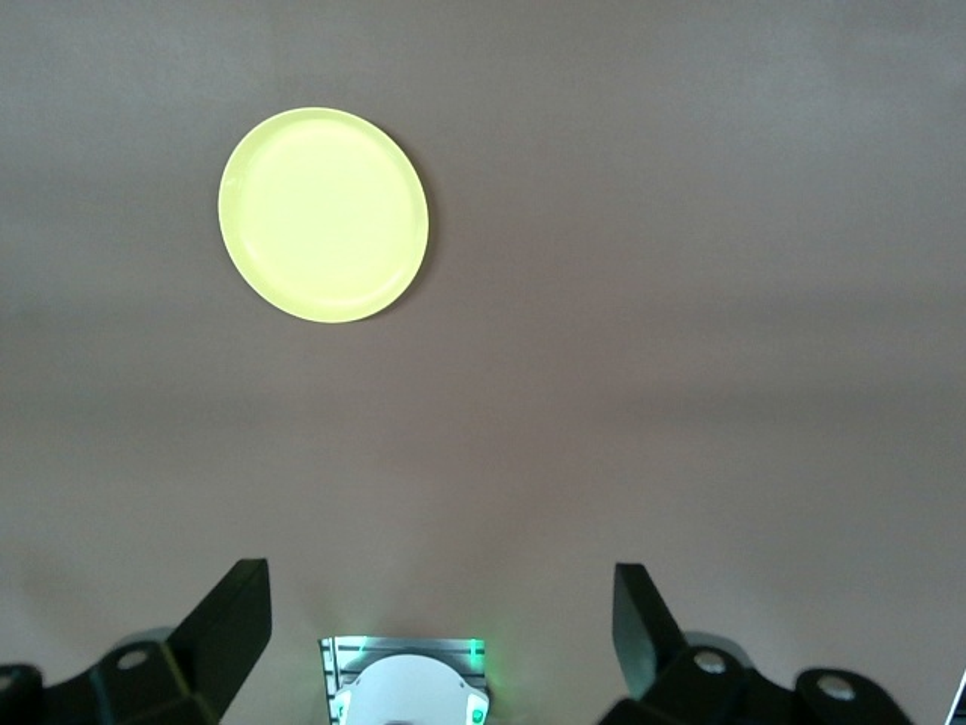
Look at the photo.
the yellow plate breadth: 19 centimeters
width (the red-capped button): no red-capped button in this image
